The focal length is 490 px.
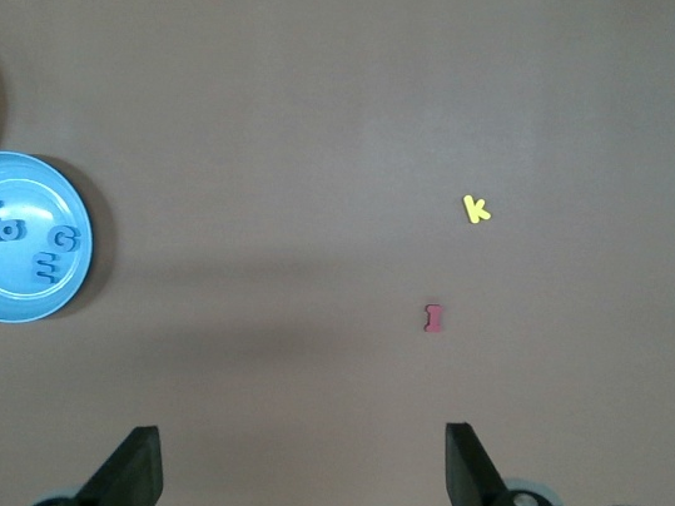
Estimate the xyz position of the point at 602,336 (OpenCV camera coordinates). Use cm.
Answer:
(31.0, 9.7, 56.3)

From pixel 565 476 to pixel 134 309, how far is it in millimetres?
557

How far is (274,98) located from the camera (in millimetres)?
552

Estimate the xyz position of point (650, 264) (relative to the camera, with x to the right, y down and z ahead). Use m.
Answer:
(0.360, 0.014, 0.554)

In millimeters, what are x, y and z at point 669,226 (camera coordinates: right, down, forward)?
(379, -31, 550)

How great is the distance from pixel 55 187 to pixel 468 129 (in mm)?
480

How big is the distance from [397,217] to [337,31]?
21.9 centimetres

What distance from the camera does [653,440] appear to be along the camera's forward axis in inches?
22.56

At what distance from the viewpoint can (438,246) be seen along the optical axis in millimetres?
560

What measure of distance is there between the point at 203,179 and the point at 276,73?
0.147m

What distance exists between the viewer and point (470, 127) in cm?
54.7

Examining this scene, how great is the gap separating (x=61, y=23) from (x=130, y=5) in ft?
0.273

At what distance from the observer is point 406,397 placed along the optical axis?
57.7 cm

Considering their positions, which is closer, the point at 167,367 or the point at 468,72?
the point at 468,72

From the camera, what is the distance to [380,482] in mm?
588

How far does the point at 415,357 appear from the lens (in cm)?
57.3

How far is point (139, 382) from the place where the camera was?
0.586m

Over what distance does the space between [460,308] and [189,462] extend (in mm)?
380

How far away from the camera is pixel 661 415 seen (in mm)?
570
